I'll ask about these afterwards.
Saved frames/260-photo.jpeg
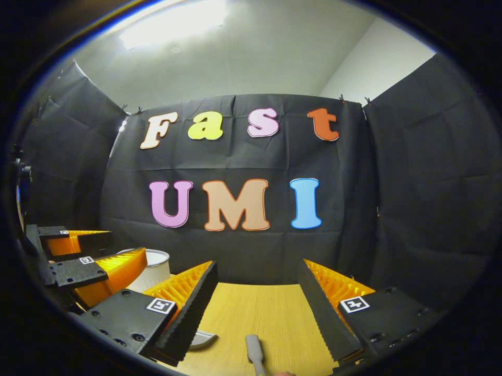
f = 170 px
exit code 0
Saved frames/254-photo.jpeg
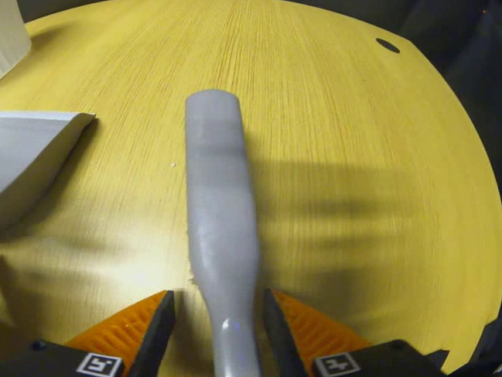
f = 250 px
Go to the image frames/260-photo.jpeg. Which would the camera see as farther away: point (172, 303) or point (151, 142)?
Point (151, 142).

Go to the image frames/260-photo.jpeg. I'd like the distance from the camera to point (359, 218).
0.564 m.

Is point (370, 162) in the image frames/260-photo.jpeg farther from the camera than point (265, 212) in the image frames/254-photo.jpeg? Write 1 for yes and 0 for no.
1

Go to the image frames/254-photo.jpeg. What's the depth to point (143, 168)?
0.151 m.

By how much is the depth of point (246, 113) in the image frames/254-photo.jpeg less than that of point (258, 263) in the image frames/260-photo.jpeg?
0.409 m.

